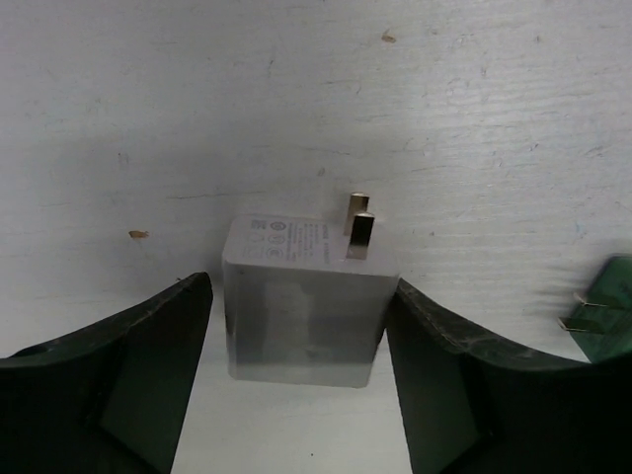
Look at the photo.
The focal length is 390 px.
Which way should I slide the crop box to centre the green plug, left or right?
right

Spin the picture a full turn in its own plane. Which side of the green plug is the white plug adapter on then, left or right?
left

